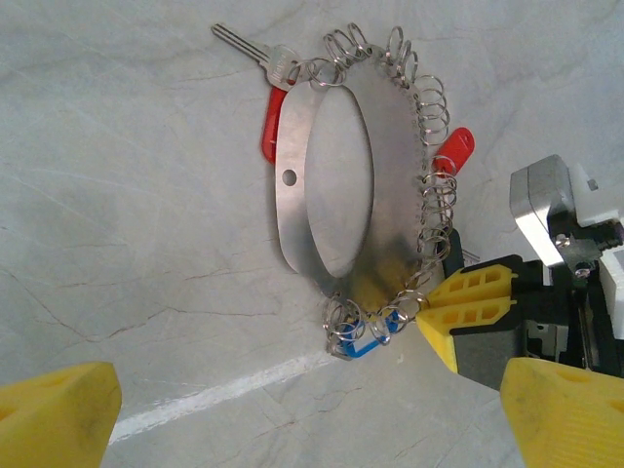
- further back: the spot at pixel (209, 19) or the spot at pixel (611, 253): the spot at pixel (209, 19)
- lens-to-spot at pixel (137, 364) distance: 18.1 centimetres
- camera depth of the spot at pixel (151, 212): 18.1 centimetres
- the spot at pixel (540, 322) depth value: 18.7 centimetres
